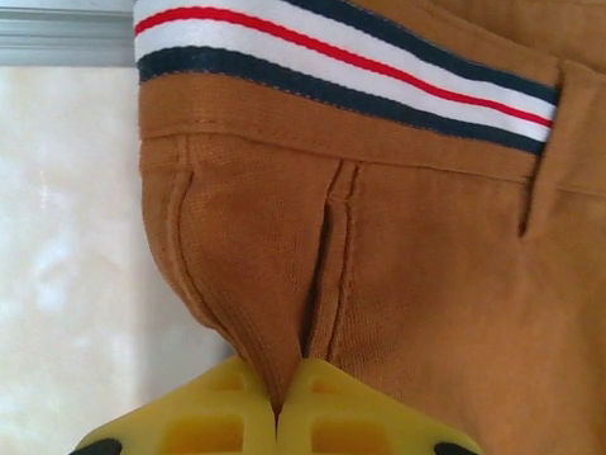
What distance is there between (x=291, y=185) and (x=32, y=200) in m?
0.07

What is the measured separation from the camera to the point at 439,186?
16.3 cm

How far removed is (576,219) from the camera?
0.20m

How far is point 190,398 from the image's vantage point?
76 mm

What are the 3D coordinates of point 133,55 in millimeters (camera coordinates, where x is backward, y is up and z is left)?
(-127, 46, 45)

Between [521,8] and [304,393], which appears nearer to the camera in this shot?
[304,393]

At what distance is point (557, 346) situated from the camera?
0.20 m

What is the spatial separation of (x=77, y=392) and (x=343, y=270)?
8.0 centimetres

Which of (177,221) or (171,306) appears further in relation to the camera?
(171,306)

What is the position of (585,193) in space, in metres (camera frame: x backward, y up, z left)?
(-0.196, 0.013, -0.108)

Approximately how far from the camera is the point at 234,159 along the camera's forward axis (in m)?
0.11

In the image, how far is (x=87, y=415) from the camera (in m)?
0.14

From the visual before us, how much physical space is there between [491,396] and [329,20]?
139mm

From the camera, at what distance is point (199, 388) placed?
0.08 meters

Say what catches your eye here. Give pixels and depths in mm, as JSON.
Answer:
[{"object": "striped waistband", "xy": [334, 55], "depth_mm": 129}]

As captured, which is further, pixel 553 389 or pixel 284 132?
pixel 553 389

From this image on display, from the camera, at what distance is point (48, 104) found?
0.12 meters

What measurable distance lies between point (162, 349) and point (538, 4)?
0.17 m
